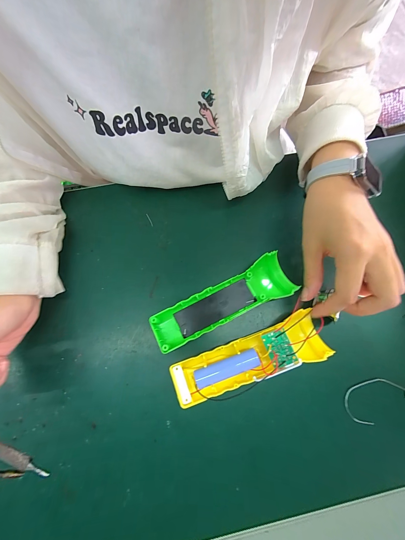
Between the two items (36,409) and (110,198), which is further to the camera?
(110,198)

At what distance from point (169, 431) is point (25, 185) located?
305 mm

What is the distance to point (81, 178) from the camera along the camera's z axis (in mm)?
312

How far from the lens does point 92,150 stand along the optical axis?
239 mm

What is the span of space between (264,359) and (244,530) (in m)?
0.16

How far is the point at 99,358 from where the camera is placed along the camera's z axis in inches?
9.65

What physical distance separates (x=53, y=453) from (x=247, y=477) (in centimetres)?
19.3

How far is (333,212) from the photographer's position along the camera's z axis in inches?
7.88

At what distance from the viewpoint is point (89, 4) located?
0.493 feet

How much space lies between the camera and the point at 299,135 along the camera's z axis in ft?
0.88

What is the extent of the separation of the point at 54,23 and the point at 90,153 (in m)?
0.10

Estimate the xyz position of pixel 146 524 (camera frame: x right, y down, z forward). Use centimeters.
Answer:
(-5.3, 24.0, 21.0)

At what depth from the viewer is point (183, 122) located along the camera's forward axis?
0.22m

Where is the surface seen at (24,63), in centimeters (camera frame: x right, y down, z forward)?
(-13.8, -16.0, 17.2)

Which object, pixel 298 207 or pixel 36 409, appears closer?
pixel 36 409

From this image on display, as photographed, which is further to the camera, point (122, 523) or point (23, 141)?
point (23, 141)

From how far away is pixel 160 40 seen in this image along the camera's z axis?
163 millimetres

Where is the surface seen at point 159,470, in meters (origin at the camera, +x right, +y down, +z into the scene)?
(-0.042, 0.199, 0.220)

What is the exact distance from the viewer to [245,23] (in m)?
0.13

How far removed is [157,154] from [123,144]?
0.117ft

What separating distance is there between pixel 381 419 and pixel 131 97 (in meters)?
0.40
